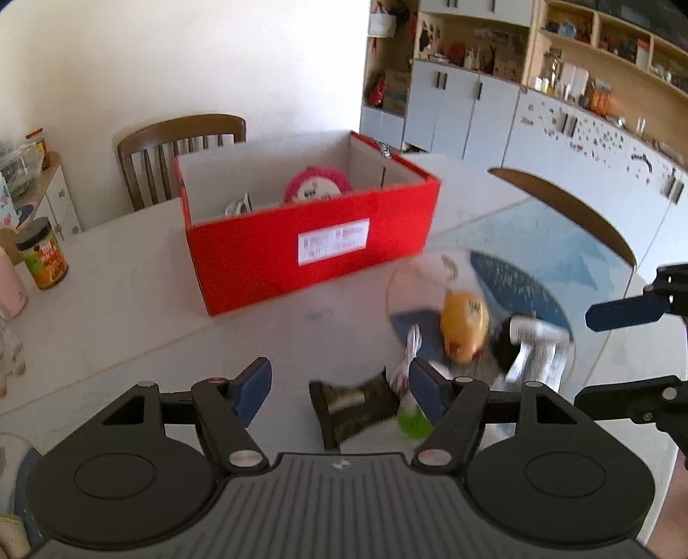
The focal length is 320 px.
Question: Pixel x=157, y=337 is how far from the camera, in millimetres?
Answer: Approximately 281 mm.

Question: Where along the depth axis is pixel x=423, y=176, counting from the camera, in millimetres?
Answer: Somewhere near 360 mm.

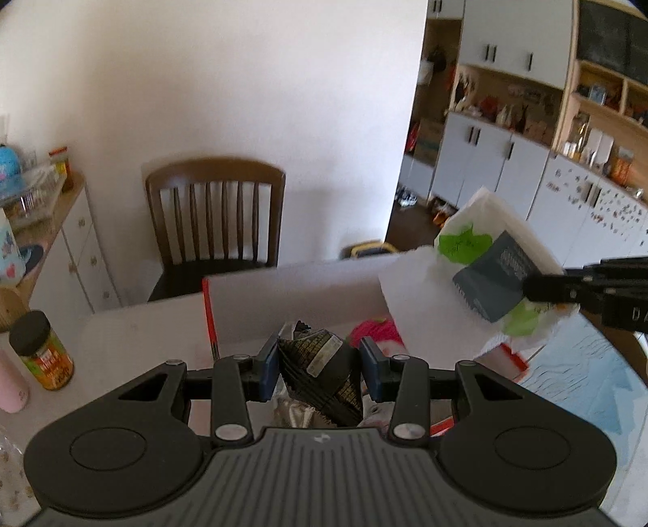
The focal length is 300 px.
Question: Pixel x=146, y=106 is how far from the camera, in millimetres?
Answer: Approximately 704 mm.

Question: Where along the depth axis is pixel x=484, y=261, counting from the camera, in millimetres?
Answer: Somewhere near 187 mm.

